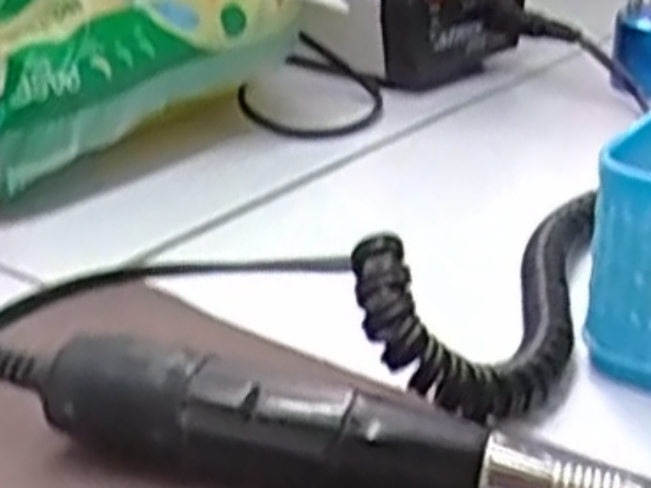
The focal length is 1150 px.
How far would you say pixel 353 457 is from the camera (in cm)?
26.0

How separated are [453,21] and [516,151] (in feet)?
0.264

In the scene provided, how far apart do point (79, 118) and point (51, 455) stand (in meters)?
0.169

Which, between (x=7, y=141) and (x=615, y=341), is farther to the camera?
(x=7, y=141)

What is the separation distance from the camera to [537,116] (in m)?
0.591

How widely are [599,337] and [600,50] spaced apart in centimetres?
29.5

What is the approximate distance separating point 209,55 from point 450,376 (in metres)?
0.223

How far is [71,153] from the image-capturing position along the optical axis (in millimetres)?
428

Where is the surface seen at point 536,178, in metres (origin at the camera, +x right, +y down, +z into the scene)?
(0.112, -0.035, 0.609)

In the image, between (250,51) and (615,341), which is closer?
(615,341)

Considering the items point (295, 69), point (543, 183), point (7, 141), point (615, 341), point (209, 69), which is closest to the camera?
point (615, 341)

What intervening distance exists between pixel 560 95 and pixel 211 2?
201 mm

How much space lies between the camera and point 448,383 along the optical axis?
29.8cm

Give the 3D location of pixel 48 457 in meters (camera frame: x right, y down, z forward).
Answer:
(-0.067, 0.052, 0.288)

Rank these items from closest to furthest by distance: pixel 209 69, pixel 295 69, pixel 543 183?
pixel 209 69
pixel 295 69
pixel 543 183

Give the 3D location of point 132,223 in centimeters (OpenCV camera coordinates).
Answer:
(-8.6, -0.9, 52.4)

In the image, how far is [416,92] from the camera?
0.577m

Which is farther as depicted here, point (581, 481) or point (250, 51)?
point (250, 51)

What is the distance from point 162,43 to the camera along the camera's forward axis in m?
0.444

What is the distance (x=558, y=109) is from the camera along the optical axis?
0.582m

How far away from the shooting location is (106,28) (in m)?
0.428

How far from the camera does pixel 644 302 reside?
1.023 ft

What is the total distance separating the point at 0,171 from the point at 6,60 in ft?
0.127
